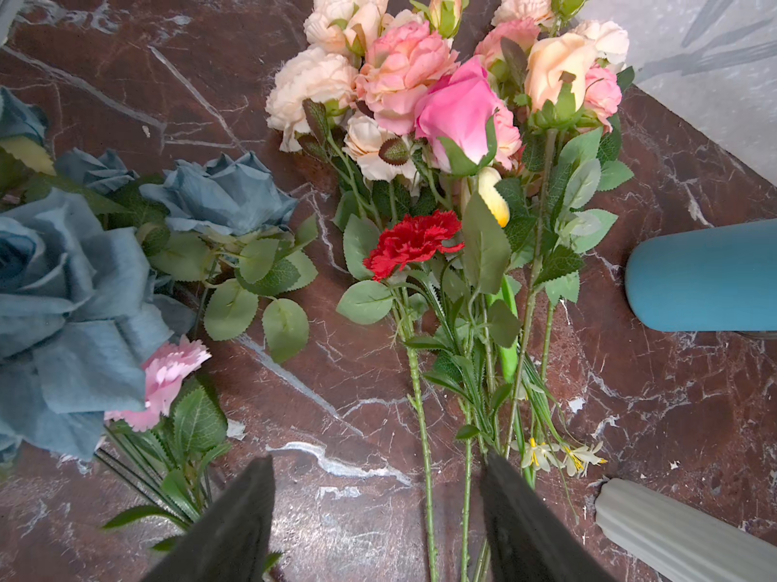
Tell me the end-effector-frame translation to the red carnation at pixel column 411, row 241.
0.8 inches right, 0.7 inches up and 5.5 inches forward
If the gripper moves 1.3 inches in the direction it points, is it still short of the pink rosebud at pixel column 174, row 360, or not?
yes
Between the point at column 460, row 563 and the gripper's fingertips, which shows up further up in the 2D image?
the gripper's fingertips
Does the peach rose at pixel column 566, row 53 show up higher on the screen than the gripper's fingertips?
yes
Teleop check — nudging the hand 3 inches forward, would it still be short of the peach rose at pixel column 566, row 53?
yes
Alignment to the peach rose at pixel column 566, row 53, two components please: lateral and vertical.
5.2 inches right and 4.9 inches up
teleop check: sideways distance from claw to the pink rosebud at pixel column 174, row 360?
4.1 inches left
